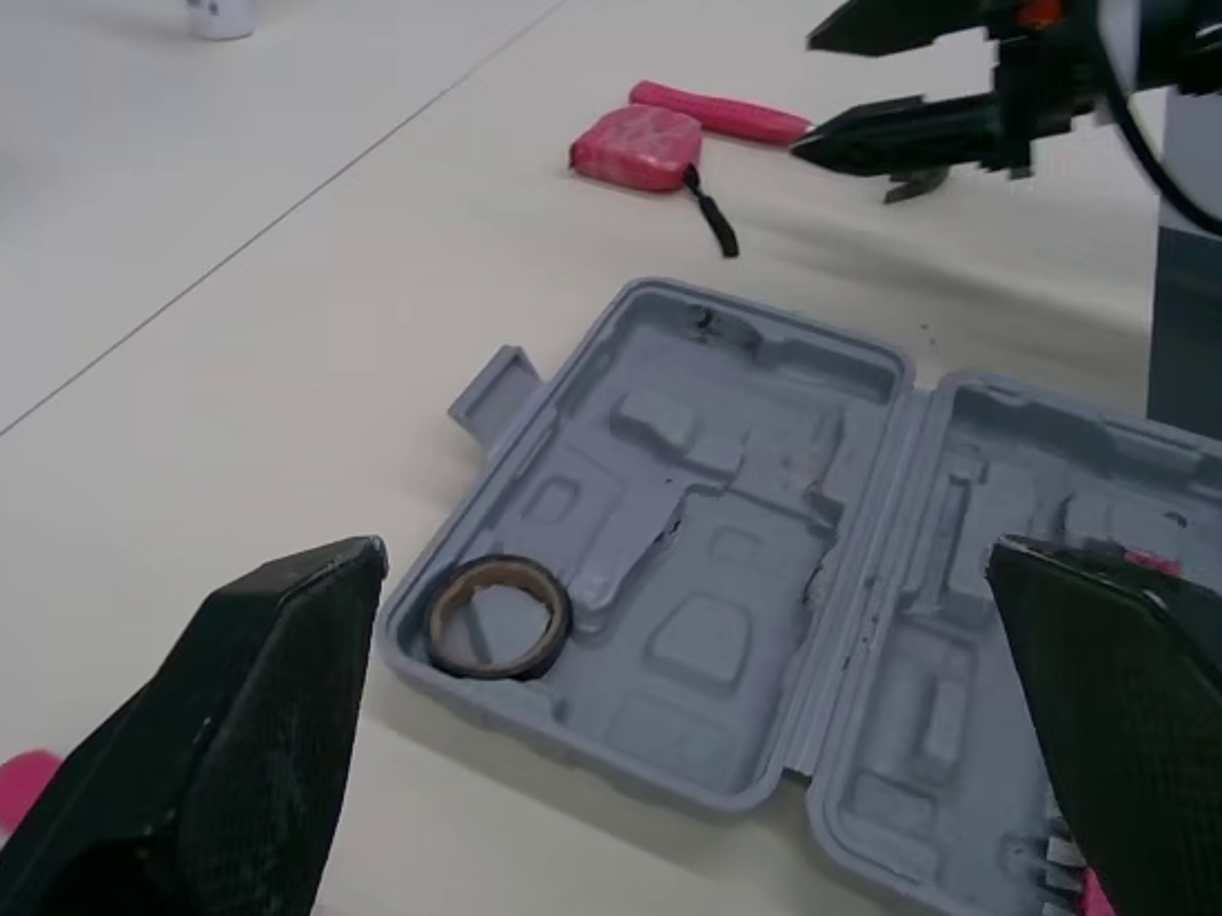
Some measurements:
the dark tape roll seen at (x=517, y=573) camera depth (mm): 270
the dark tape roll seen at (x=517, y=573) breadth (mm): 43
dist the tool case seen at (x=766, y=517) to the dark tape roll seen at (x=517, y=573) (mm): 87
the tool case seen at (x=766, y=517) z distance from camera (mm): 297
